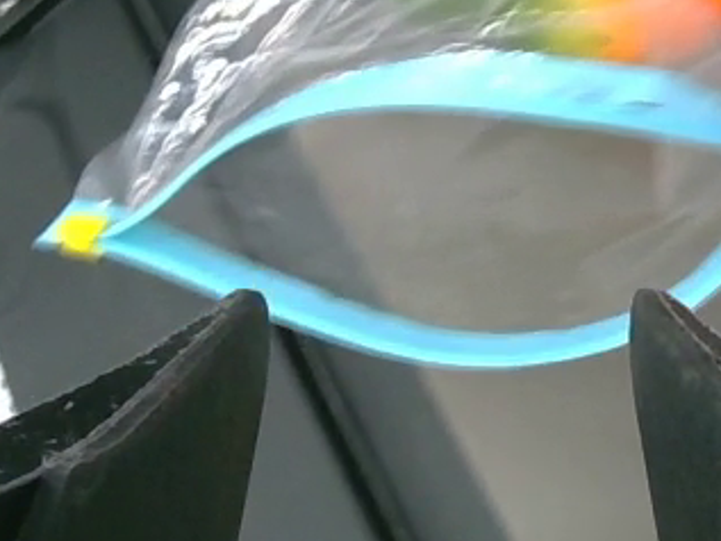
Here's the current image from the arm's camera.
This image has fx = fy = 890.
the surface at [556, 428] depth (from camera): 27.7 centimetres.
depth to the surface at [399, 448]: 30.2 centimetres.
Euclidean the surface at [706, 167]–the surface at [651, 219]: 2.3 centimetres.
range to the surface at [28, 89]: 40.7 centimetres.
